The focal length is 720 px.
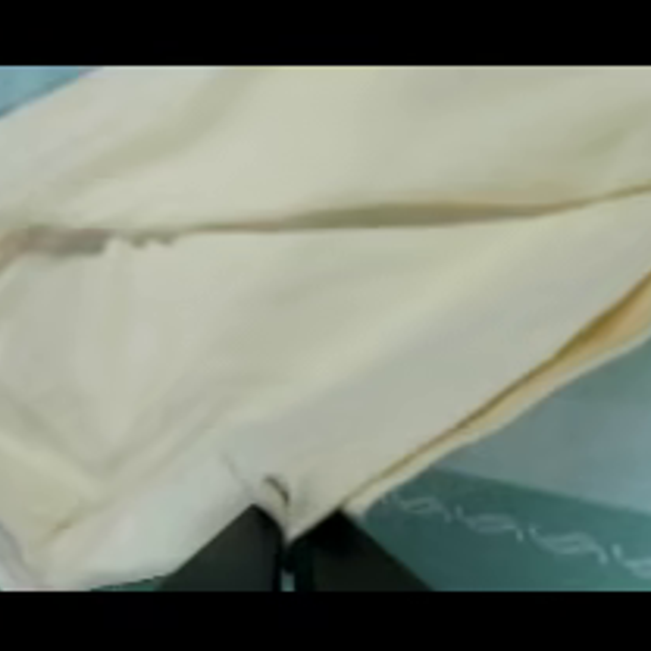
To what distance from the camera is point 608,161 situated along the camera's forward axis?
0.285 metres

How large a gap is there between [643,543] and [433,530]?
0.091 meters

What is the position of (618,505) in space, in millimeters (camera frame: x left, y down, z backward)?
(-116, 72, -289)

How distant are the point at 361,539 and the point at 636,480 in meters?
0.174

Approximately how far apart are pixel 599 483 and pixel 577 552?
3.1 cm

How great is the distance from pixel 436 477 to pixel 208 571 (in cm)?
21.8

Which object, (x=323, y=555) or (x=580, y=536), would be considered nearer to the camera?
(x=323, y=555)

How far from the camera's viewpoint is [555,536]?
0.304 m

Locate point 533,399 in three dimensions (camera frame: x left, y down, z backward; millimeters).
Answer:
(-88, 31, -308)

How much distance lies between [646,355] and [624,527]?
0.069m

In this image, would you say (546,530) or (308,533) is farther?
(546,530)

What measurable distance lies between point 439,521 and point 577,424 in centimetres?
8.0

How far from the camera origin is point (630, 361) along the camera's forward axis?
28.8 cm

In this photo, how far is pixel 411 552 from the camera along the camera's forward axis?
0.343m

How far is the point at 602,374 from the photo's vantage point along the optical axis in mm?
294

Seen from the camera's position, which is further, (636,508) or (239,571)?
(636,508)

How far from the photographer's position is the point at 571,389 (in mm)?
301

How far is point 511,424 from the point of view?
31.6cm

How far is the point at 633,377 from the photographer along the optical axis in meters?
0.286

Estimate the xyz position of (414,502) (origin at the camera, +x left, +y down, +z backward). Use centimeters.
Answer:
(-4.3, 8.5, -34.3)

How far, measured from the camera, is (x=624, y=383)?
0.288m
